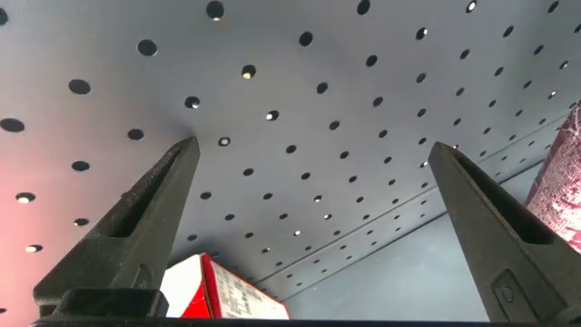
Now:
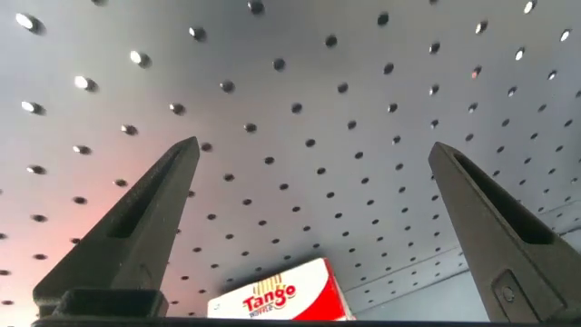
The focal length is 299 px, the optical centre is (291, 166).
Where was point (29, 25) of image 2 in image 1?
out of view
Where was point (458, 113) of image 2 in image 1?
[342, 20]
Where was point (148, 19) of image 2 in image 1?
out of view
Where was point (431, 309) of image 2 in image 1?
[369, 284]
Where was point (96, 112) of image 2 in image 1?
out of view
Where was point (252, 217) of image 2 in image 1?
[56, 217]
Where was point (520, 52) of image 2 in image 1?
out of view
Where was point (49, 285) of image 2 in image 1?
on the gripper
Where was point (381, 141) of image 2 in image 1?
[222, 75]
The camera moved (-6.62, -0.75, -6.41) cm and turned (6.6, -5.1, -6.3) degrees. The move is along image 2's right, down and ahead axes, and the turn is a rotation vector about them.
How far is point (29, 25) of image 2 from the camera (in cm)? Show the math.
Same point in image 1: out of view, so can't triangulate
Depth by eye ≈ 10.3 cm
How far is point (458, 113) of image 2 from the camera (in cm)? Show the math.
Same point in image 1: (342, 20)
Lens distortion: small
Corrected for the turn = (342, 20) rotated by (-6.6, 5.1, 6.3) degrees = (380, 66)
Parallax in x = 380 - 458 = -78 px
Pixels from centre = 380 - 291 = 89 px
Depth = (focal length × move right - pixels from centre × move ahead) / parallax = (299 × (-6.62) - 89 × (-6.41)) / (-78) = (-1979.38 - (-570.49)) / (-78) = -1408.89 / (-78) = 18.1 cm
